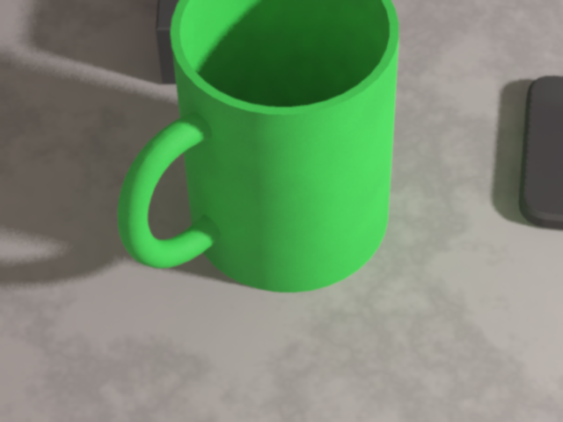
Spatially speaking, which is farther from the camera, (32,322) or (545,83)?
(545,83)

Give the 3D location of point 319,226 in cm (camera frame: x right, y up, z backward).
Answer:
(1.3, -0.5, -53.6)

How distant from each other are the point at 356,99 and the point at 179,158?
12.9 centimetres

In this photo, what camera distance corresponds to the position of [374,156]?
1.723 ft

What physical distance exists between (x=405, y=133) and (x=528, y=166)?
5.1cm

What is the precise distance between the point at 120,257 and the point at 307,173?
9.9cm

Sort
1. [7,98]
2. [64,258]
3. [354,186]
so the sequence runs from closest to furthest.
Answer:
[354,186] < [64,258] < [7,98]

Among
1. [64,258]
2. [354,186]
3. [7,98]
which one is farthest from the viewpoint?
[7,98]

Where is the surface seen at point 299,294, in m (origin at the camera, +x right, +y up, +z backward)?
(0.007, -0.030, -0.565)

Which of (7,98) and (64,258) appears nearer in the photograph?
(64,258)

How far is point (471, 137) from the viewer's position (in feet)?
1.993

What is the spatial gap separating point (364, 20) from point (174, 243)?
10.1 cm

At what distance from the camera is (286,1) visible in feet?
1.794

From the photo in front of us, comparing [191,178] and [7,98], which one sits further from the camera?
[7,98]

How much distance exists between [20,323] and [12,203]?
0.180 ft

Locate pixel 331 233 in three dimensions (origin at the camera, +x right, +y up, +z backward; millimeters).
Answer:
(17, -8, -541)

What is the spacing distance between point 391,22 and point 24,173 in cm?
17.0

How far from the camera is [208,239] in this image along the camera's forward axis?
0.549m

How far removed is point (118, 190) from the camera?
595 millimetres

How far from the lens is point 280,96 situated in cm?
58.7

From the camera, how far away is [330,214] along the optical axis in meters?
0.532

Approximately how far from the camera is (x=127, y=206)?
0.504 m

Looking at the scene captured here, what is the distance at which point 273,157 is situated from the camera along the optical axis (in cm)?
50.3
